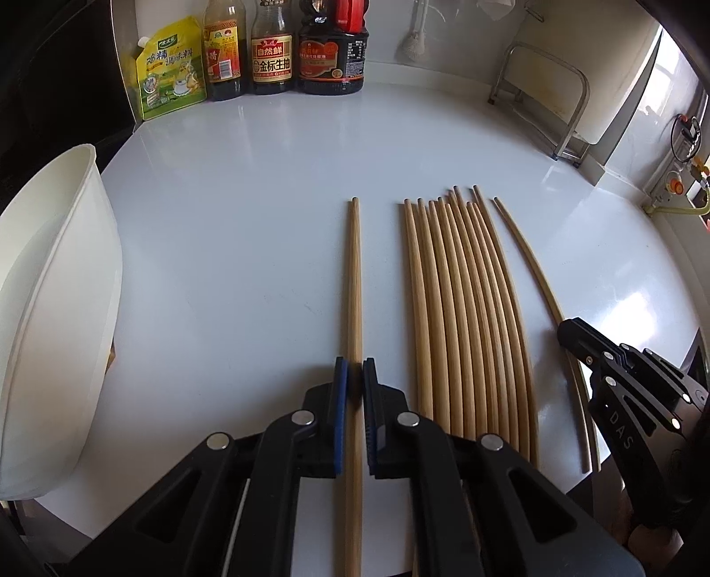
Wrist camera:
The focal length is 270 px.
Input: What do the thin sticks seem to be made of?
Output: They seem to be made of wood or bamboo.
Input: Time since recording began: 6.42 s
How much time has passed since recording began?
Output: 6.42 s
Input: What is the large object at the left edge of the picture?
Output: It is a white basin or tub.
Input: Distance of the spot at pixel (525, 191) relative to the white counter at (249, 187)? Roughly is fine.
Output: 0.27 m
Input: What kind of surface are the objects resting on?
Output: A shiny white kitchen counter
